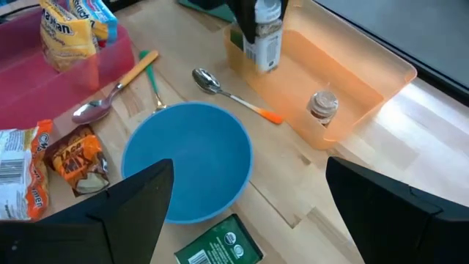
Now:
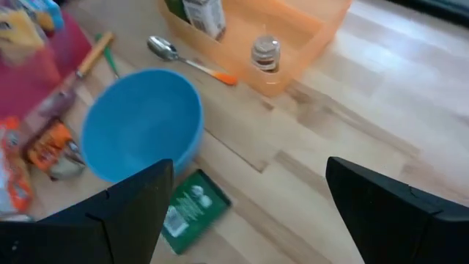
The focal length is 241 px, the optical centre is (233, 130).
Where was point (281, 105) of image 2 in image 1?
[316, 161]
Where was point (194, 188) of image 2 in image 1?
[229, 235]
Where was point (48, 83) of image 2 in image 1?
[87, 89]
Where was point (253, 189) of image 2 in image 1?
[282, 244]
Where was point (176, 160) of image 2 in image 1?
[208, 198]
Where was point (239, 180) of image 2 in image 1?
[269, 231]
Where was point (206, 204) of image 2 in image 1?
[237, 254]
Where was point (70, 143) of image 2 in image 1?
[102, 158]
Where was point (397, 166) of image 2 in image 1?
hidden
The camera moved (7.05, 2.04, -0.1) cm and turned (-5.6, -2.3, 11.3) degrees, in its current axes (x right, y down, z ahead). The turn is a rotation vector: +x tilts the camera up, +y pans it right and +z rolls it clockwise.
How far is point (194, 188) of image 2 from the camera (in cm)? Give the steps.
Match in image 1: (229, 235)
Lens distortion: small
Corrected for the turn = (229, 235) rotated by (5.6, 2.3, -11.3) degrees = (256, 206)
Disparity in x = 256 - 194 = 62 px
Pixels from centre = 256 - 233 = 23 px
Depth = (focal length * move right - pixels from centre * move ahead) / disparity = (241 * 7.05 - 23 * (-0.1)) / 62 = (1699.05 - (-2.3)) / 62 = 1701.35 / 62 = 27.4 cm
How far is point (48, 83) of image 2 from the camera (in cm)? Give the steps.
Match in image 1: (87, 89)
Lens distortion: small
Corrected for the turn = (87, 89) rotated by (5.6, 2.3, -11.3) degrees = (90, 94)
Disparity in x = 90 - 48 = 42 px
Pixels from centre = 90 - 233 = -143 px
Depth = (focal length * move right - pixels from centre * move ahead) / disparity = (241 * 7.05 - (-143) * (-0.1)) / 42 = (1699.05 - 14.3) / 42 = 1684.75 / 42 = 40.1 cm
